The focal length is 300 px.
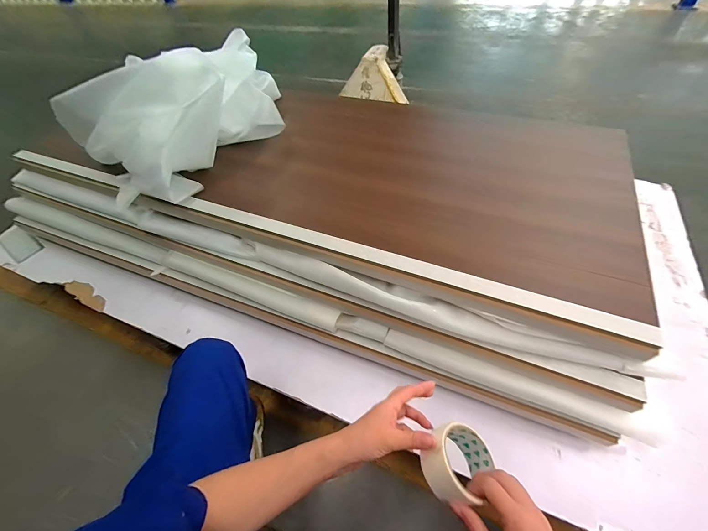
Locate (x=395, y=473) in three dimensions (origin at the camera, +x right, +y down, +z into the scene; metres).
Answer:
(0.111, 0.561, 0.802)

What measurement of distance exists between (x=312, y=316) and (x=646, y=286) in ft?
2.40

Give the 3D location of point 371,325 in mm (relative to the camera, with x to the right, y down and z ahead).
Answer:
(42, 148, 729)

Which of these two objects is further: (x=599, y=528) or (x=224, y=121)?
(x=224, y=121)

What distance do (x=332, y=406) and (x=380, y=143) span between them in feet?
2.95

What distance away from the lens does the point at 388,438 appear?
0.36 meters

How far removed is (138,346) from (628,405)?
4.756ft

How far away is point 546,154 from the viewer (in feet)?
3.33

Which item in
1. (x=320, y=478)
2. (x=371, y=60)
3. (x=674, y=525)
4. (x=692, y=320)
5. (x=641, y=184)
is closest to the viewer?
(x=320, y=478)

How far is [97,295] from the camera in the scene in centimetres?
110.2

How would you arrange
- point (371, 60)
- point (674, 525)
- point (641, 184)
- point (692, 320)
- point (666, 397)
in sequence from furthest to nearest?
point (371, 60) → point (641, 184) → point (692, 320) → point (666, 397) → point (674, 525)

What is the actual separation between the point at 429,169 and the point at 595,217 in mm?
503

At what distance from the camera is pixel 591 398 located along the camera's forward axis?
23.40 inches

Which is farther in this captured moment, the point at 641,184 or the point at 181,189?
the point at 641,184

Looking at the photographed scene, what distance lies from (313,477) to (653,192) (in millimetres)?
1475

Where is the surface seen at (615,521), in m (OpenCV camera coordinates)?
(0.500, 0.490, 0.569)

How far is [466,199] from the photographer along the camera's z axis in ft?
3.09

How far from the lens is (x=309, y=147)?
100.5 centimetres

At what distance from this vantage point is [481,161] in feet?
3.59

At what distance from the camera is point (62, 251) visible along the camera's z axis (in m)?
1.26

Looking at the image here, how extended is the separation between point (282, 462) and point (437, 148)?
44.24 inches

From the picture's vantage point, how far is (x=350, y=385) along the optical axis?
2.433 feet

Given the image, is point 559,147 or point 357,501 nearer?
point 357,501
